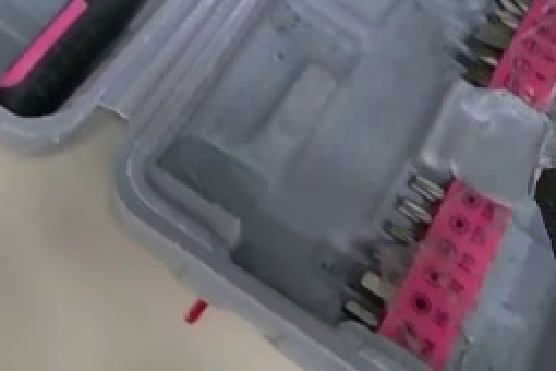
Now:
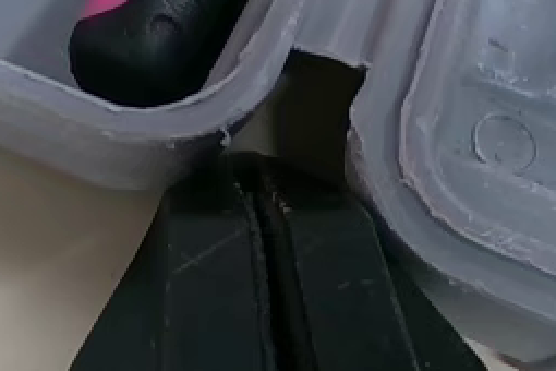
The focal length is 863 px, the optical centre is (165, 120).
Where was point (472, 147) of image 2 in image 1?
[190, 170]
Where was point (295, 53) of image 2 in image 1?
[100, 107]
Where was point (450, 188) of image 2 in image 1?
[143, 180]
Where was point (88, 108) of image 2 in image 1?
out of view
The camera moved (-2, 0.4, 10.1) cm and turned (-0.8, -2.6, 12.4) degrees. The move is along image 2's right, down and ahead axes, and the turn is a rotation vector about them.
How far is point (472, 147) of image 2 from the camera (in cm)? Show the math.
Same point in image 1: (190, 170)
Lens distortion: small
Without the rotation = (190, 170) rotated by (0.8, 2.6, -12.4) degrees = (238, 147)
Disparity in x = 238 - 472 = -234 px
Pixels from centre = 238 - 165 = 73 px
Depth = (focal length · move right - pixels from centre · move ahead) / disparity = (863 · (-2) - 73 · 10.1) / (-234) = (-1726 - 737.3) / (-234) = -2463.3 / (-234) = 10.5 cm
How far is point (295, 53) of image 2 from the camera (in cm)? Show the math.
Same point in image 1: (100, 107)
Lens distortion: small
Without the rotation = (100, 107) rotated by (0.8, 2.6, -12.4) degrees = (136, 105)
Disparity in x = 136 - 295 = -159 px
Pixels from centre = 136 - 165 = -29 px
Depth = (focal length · move right - pixels from centre · move ahead) / disparity = (863 · (-2) - (-29) · 10.1) / (-159) = (-1726 - (-292.9)) / (-159) = -1433.1 / (-159) = 9.0 cm
